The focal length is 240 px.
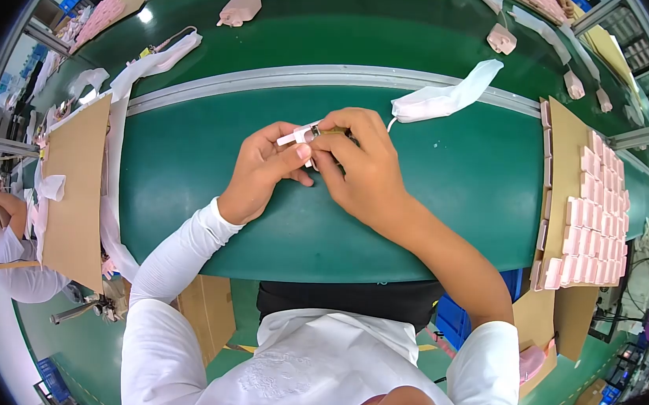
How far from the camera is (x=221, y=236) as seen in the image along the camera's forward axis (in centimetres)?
29.1

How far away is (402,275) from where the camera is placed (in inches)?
13.33

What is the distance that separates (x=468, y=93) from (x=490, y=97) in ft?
0.304

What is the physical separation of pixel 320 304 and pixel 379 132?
391mm

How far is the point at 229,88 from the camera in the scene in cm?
34.3

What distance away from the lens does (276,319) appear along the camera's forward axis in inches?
18.92

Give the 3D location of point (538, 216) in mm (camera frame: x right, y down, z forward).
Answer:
(414, 23, 329)

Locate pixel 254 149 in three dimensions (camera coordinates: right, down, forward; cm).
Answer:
(-8.2, -6.2, 27.2)

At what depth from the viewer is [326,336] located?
359 mm

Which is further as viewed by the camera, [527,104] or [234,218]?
[527,104]

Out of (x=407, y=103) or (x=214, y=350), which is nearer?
(x=407, y=103)

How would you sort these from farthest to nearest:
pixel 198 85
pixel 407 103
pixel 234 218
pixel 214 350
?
pixel 214 350
pixel 198 85
pixel 407 103
pixel 234 218

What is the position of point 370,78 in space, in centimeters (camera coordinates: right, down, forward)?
(7.1, -20.0, 34.6)

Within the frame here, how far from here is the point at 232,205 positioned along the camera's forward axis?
0.267m

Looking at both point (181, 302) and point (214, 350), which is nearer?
point (181, 302)

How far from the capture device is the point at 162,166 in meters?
0.344

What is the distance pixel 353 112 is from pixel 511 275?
0.691 metres

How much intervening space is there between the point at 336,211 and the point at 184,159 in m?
0.260

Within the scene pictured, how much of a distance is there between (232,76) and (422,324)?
2.142ft

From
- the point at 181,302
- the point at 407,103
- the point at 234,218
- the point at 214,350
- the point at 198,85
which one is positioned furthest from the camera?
the point at 214,350

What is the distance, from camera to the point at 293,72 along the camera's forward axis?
0.346 metres

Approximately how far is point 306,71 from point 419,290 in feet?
1.574

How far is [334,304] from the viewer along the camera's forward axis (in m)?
0.480
